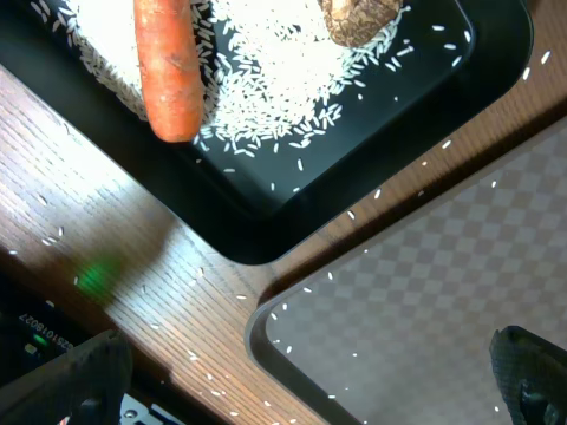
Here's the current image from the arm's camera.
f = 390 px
side offset the black tray @ x=253, y=220 ... Left 1.4 inches
the orange carrot side relative to gripper (left/right) ... Left
gripper-frame vertical shift to the orange carrot ... Up 2.3 inches
camera range to the black tray @ x=253, y=220 ... 9.5 inches
depth reading for the orange carrot ... 6.9 inches
